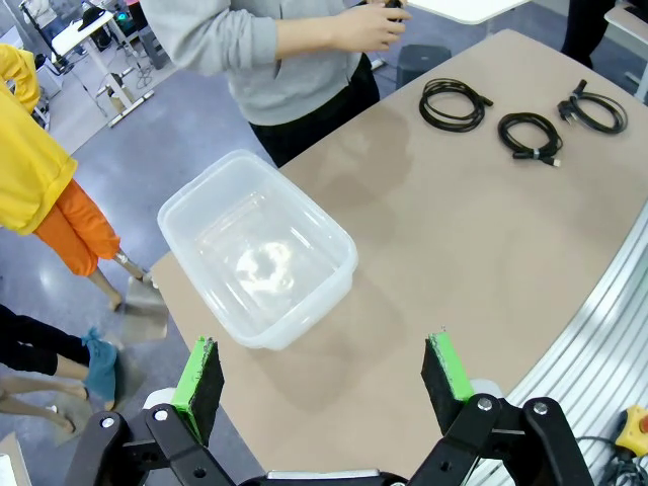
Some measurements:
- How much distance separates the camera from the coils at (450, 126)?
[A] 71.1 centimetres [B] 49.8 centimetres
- [A]
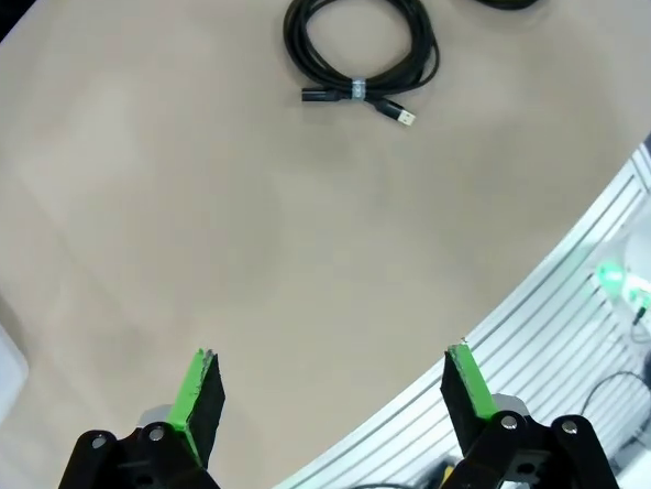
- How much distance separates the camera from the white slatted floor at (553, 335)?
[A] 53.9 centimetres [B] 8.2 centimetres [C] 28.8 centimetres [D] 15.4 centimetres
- [A]
